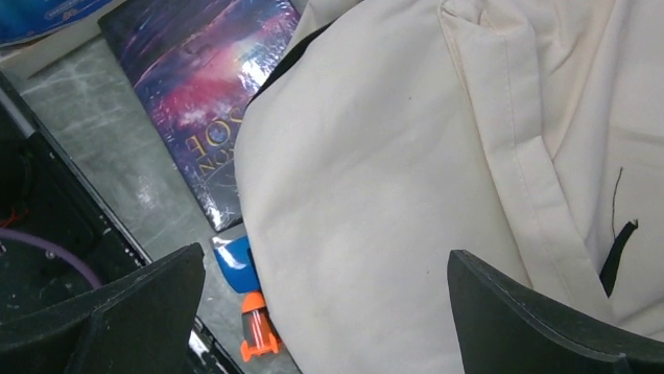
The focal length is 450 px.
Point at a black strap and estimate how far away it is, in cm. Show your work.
Position in the image: (611, 264)
Edge pixels: (603, 288), (630, 221)
Apparent size = sqrt((630 - 603)^2 + (288 - 221)^2) = 72 px
Physical size ≈ 4.4 cm
Distance = focal length * physical size / apparent size = 450 * 4.4 / 72 = 27.5 cm
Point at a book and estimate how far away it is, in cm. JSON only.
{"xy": [198, 34], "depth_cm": 37.6}
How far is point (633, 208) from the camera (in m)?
0.280
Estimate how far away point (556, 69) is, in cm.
29.0
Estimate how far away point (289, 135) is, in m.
0.276
